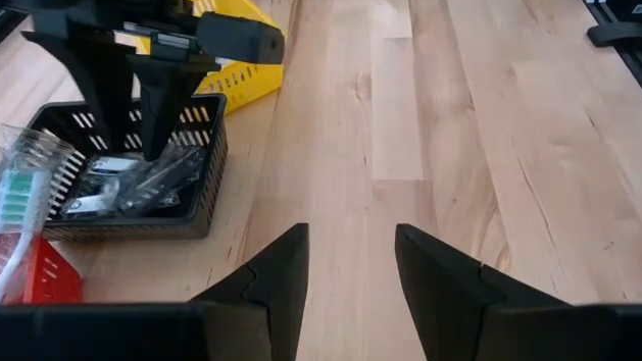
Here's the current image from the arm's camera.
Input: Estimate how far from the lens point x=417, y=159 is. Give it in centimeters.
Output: 26.7 centimeters
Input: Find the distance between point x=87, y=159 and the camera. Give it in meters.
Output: 0.286 meters
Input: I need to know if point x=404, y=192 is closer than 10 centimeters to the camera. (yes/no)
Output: no
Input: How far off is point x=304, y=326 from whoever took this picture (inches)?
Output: 8.0 inches
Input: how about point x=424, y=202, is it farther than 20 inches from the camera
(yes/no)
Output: no
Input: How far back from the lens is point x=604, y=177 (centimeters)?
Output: 24.4 centimeters
